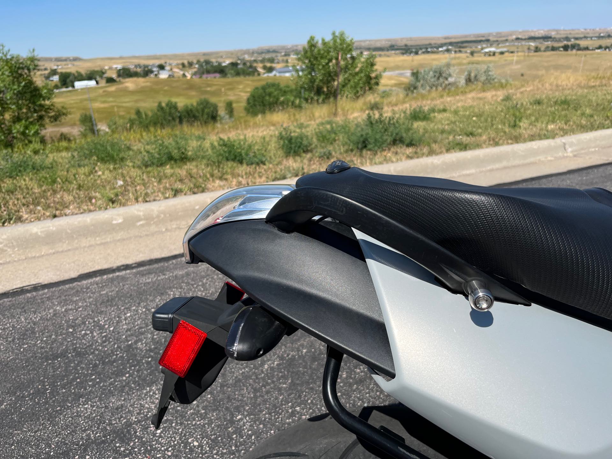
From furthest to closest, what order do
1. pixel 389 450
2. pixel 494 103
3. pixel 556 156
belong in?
pixel 494 103 > pixel 556 156 > pixel 389 450

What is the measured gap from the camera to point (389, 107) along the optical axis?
44.2 feet

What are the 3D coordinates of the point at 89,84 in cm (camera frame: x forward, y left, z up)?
(941, 430, 288)

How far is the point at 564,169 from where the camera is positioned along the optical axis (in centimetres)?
693

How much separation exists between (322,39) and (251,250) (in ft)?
101

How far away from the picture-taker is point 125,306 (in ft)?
11.2

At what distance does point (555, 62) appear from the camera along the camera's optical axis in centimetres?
6681

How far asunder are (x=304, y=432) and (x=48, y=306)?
2554 mm

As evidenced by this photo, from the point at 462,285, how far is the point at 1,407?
100 inches

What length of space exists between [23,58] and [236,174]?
44.2 feet

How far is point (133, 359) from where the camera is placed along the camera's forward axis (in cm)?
284

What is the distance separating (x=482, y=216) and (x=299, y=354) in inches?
80.0

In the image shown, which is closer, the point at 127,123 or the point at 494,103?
the point at 494,103

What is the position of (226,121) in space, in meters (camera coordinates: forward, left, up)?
(15.17, 2.55, 3.45)

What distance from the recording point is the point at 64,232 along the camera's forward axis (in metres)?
4.07

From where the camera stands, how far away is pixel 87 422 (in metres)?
2.38

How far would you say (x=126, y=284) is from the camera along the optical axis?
3.75 meters

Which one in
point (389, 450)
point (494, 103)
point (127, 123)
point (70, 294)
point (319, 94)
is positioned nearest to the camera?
point (389, 450)

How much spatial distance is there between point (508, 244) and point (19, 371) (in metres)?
2.84

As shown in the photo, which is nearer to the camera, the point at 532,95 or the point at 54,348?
the point at 54,348

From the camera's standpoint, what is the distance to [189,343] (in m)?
1.53

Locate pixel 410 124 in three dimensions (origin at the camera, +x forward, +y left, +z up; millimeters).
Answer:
(8047, -1777, 1783)
